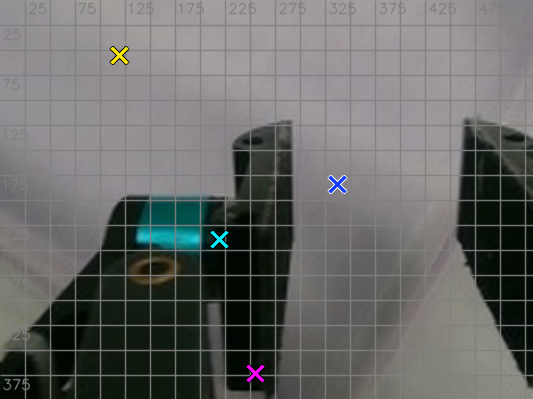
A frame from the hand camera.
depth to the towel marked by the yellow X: 0.199 m
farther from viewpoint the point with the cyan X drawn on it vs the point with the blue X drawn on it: the point with the blue X drawn on it
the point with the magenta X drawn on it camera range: 0.076 m
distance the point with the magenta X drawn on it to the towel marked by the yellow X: 0.149 m
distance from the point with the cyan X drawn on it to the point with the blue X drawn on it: 0.103 m
